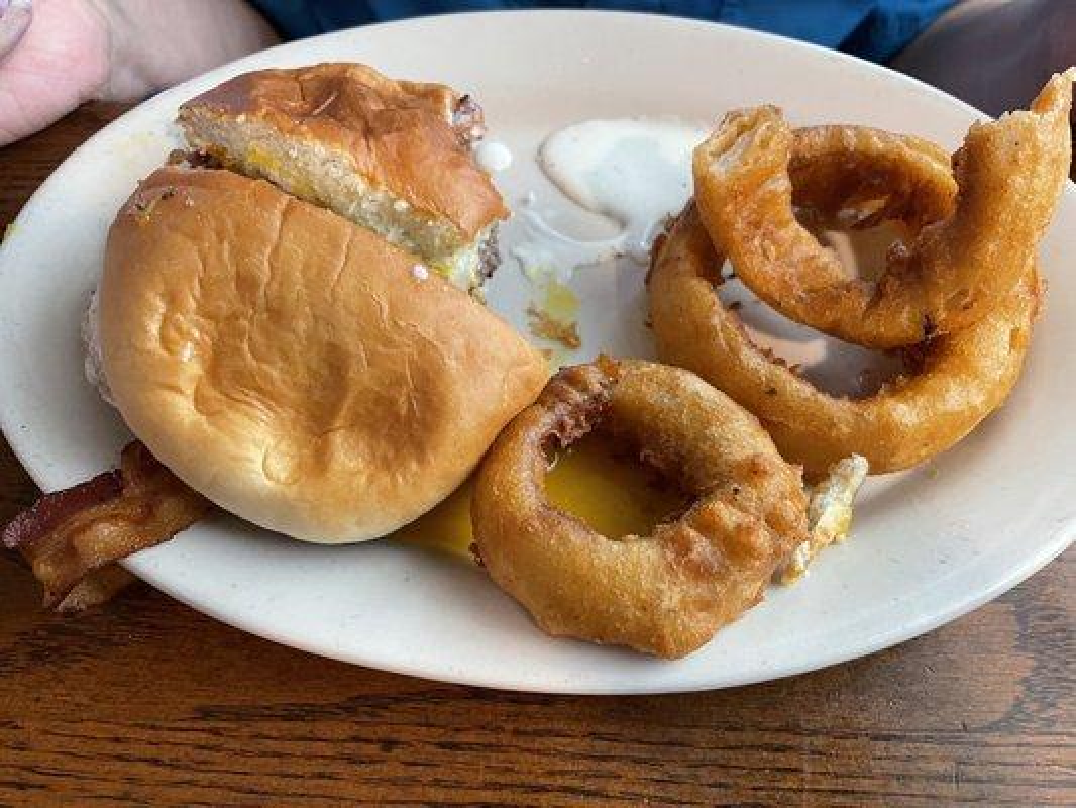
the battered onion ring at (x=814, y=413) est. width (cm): 9.3
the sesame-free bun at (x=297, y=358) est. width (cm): 10.1
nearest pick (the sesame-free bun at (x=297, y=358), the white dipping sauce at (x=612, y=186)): sesame-free bun
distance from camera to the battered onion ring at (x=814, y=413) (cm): 44.4
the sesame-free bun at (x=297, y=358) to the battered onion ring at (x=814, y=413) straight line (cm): 13.3
